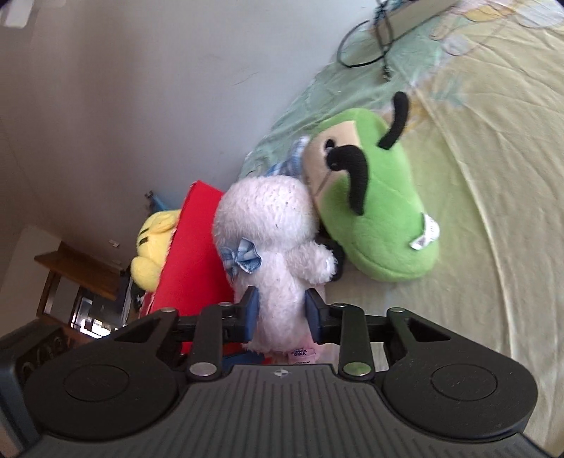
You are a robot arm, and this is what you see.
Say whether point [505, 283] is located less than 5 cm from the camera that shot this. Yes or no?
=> no
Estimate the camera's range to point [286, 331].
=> Estimated at 14.0 cm.
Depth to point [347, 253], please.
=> Close to 14.2 cm.
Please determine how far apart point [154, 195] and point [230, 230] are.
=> Best guess: 101.1 cm.
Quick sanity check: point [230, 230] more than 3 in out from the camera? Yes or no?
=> yes
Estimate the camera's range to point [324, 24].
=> 40.2 cm, roughly.
